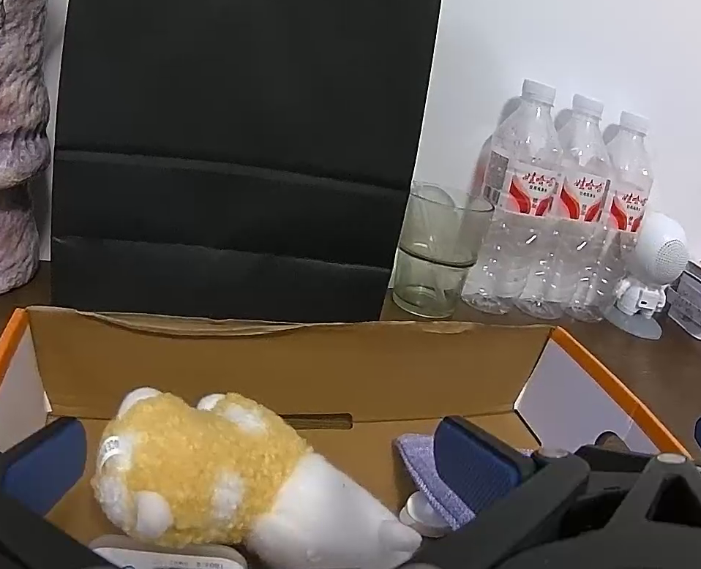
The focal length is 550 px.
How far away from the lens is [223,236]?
380 millimetres

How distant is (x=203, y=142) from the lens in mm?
352

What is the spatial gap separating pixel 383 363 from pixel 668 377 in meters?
0.352

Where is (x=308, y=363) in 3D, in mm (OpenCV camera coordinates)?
(-23, 44, 304)

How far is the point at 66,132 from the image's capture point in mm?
323

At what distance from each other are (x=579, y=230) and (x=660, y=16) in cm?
27.0

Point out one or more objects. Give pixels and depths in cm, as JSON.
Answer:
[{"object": "fluffy yellow-and-white plush toy", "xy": [205, 477], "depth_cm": 17.3}]

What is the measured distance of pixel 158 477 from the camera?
162 mm

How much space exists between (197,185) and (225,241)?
0.046m

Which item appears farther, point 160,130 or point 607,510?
point 160,130

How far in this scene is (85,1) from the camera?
292 millimetres

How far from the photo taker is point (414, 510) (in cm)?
25.0

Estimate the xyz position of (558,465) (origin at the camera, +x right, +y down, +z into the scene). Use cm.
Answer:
(4.0, 3.3, 9.3)

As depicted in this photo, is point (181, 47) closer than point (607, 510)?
No

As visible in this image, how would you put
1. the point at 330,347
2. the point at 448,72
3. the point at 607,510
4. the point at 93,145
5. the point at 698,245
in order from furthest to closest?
the point at 698,245 → the point at 448,72 → the point at 93,145 → the point at 330,347 → the point at 607,510

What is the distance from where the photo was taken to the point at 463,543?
70mm

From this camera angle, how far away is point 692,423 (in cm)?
40.8
